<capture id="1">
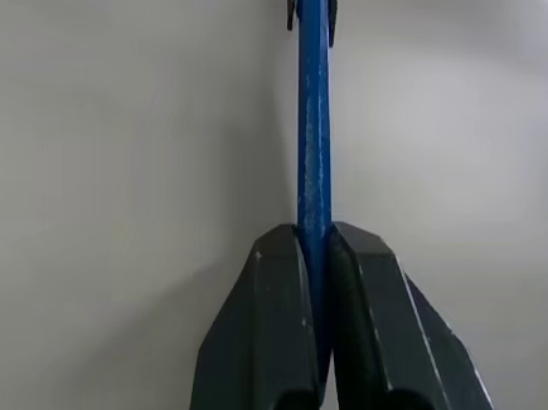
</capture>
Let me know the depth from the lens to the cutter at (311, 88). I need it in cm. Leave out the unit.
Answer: 10.9
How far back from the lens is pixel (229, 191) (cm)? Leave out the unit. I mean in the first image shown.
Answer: 9.9
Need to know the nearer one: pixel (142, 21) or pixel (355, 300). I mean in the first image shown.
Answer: pixel (355, 300)
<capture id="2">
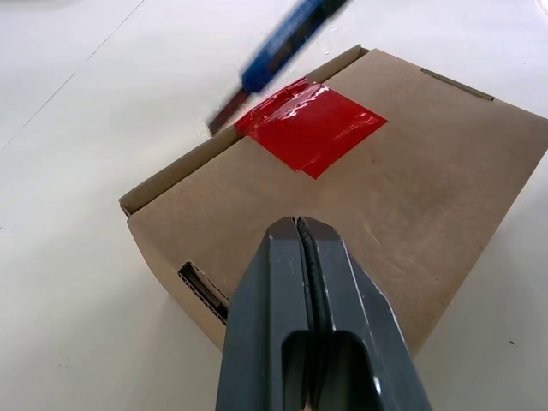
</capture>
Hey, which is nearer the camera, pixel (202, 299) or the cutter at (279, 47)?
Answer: pixel (202, 299)
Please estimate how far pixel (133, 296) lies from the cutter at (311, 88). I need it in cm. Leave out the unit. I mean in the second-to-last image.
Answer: 5.7
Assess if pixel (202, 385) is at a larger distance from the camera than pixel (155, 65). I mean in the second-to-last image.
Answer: no
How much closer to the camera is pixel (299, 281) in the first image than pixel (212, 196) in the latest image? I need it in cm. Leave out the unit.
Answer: 4.5
